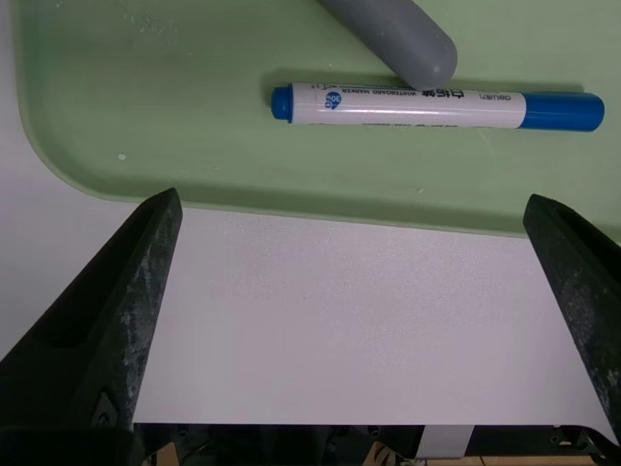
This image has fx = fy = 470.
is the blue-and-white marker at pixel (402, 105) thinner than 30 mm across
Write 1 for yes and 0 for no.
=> 1
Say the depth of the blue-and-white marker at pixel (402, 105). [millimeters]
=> 188 mm
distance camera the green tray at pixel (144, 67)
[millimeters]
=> 182 mm
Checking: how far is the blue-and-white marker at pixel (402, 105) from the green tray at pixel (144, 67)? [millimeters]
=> 104 mm
